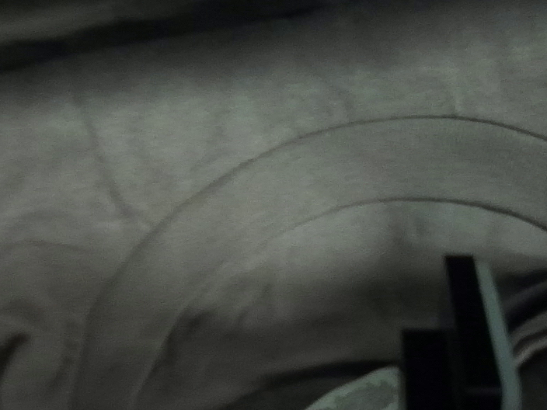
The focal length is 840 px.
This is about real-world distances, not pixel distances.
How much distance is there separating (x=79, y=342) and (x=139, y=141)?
5.8cm

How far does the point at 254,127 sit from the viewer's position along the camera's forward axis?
199 mm

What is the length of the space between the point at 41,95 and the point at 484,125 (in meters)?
0.10

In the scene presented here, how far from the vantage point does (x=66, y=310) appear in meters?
0.22

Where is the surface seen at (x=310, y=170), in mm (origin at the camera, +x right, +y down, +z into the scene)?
(9, -8, 202)

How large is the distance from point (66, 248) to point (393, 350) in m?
0.09

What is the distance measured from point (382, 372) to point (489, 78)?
0.08 meters

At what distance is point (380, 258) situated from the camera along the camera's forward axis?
0.682 feet

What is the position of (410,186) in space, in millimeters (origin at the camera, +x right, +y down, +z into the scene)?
(33, -4, 203)

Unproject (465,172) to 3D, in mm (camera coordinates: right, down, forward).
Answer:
(47, -8, 202)

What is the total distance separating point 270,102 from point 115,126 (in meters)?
0.04

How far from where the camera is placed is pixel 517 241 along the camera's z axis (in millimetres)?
208

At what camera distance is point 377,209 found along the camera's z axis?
8.08 inches

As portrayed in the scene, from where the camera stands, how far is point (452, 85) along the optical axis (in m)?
0.20

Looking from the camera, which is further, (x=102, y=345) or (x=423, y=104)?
(x=102, y=345)

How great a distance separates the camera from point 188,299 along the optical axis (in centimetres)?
21.1

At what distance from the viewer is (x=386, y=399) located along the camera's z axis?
19.7 centimetres

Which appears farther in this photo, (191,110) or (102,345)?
(102,345)

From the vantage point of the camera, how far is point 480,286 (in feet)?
0.41

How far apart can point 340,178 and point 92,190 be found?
58 mm
